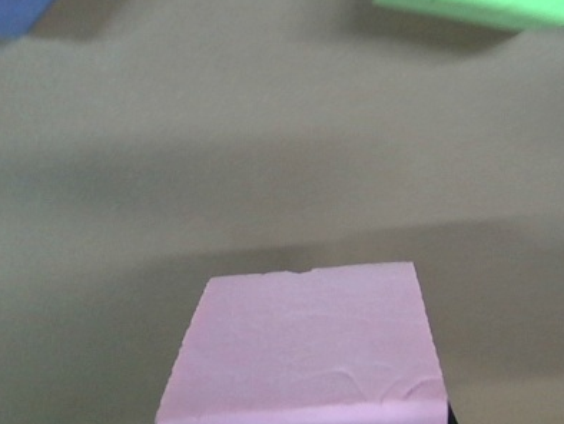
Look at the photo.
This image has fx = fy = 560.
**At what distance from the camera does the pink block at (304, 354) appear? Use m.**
About 0.129 metres.

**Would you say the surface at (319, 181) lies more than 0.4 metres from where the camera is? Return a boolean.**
False

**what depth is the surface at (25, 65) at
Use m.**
About 0.241 metres.

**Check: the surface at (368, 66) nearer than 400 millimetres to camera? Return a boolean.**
True

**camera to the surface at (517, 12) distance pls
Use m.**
About 0.155 metres.

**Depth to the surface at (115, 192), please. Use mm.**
About 248 millimetres.

